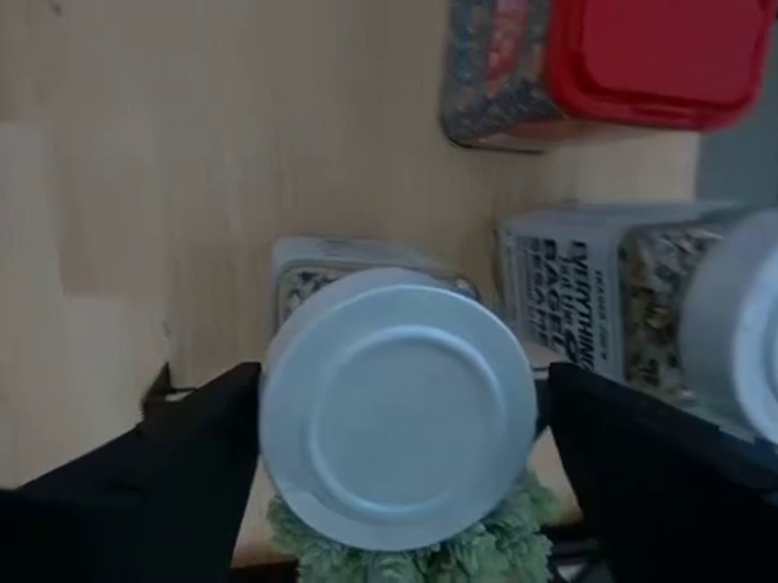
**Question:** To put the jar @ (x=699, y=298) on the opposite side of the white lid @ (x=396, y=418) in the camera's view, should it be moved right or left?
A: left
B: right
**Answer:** A

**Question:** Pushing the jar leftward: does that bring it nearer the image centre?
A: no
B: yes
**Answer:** B

